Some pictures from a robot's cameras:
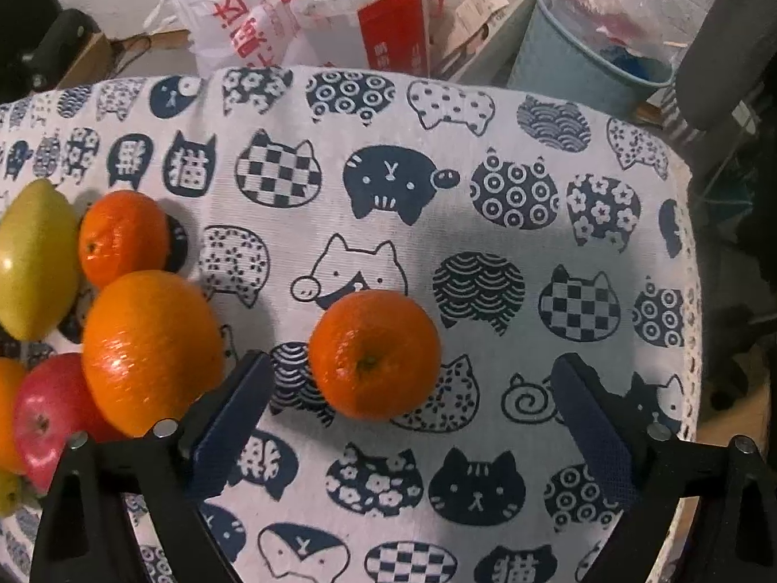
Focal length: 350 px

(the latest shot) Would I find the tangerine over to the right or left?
left
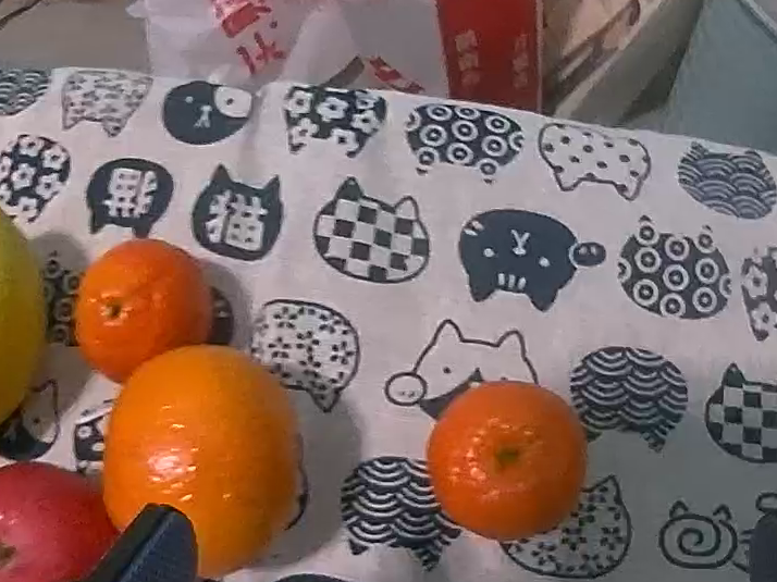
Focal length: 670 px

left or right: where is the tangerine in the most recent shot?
right
